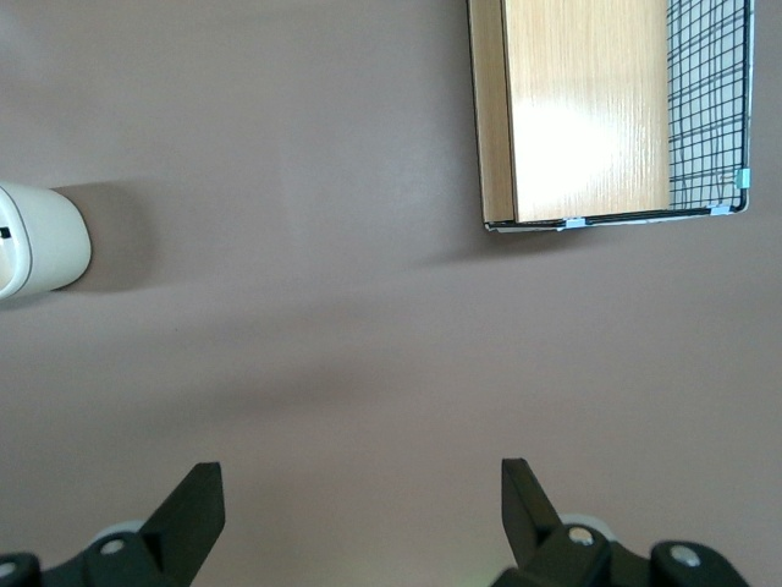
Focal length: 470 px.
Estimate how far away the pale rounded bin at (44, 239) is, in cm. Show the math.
Actual size ≈ 11.7 cm
Edges: (45, 190), (45, 290)
Apparent size = 290 - 190 = 100 px
Distance from the camera = focal length × actual size / apparent size = 470 × 11.7 / 100 = 55.0 cm
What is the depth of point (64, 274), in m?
0.555
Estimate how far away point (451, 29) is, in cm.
58.5
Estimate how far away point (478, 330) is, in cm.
64.5
